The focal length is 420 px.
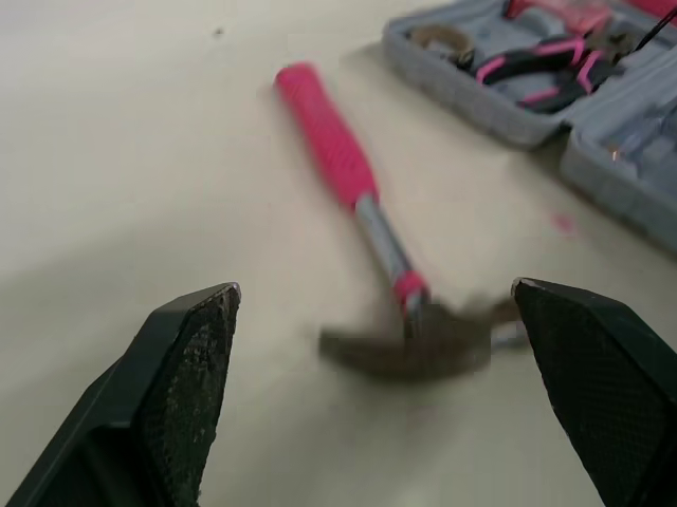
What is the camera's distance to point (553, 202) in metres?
0.188

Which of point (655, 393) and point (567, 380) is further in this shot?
point (567, 380)

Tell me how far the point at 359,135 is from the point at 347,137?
2.2cm

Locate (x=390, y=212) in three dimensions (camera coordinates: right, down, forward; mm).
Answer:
(20, -18, 172)

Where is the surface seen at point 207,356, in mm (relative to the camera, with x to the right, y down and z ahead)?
(-26, 19, 80)

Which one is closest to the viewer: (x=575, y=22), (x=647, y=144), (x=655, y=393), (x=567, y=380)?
(x=655, y=393)

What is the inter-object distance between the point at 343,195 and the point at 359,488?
0.343ft

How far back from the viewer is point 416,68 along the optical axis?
0.222 m

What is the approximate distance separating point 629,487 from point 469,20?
0.936ft

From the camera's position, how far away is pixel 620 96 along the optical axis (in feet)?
0.697

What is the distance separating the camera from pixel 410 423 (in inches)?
4.74

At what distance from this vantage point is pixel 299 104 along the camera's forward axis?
0.196 m

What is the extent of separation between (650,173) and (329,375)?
0.183 meters

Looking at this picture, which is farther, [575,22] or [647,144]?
[575,22]

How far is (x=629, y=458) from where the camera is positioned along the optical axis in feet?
0.207

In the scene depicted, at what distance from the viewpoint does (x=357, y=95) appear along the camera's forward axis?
22.5cm

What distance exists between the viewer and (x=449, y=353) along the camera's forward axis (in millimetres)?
127

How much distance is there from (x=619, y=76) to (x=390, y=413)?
23.2cm

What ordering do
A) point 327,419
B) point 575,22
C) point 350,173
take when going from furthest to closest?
1. point 575,22
2. point 350,173
3. point 327,419

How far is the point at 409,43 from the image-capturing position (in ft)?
0.731

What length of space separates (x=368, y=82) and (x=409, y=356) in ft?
0.554

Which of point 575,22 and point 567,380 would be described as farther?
point 575,22

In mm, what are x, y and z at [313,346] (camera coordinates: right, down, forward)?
(-9, 28, 132)
